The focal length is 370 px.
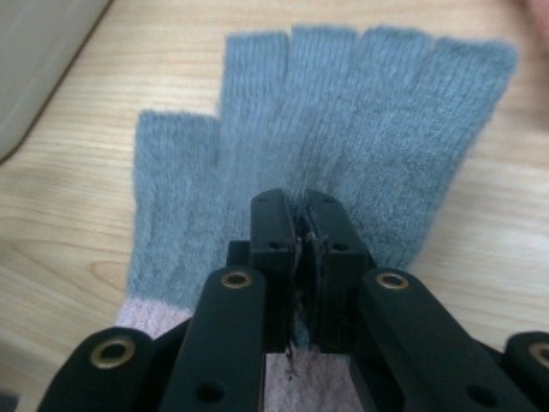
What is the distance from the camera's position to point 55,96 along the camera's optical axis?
0.711ft

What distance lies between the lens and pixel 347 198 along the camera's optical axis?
96 millimetres

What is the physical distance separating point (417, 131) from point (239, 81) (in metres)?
0.06

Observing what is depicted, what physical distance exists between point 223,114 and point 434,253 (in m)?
0.08

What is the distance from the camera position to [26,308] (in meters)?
0.15

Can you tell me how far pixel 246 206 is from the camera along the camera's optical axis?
0.10 metres

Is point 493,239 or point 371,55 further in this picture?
point 493,239

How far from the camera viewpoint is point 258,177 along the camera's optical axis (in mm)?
103

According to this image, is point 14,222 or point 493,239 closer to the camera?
point 493,239

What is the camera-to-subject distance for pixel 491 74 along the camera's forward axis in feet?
0.31

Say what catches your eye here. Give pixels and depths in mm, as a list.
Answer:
- grey fingerless knit glove [371, 110]: 99 mm

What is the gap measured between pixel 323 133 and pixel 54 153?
162mm

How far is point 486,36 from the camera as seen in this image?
0.17 m

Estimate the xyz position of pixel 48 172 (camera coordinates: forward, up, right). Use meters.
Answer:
(0.189, 0.018, -0.118)

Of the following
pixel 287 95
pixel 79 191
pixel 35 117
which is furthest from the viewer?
pixel 35 117

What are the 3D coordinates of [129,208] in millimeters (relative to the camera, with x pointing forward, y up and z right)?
(166, -1, -66)

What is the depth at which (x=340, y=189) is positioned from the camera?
0.10 m

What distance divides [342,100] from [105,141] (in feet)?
0.45
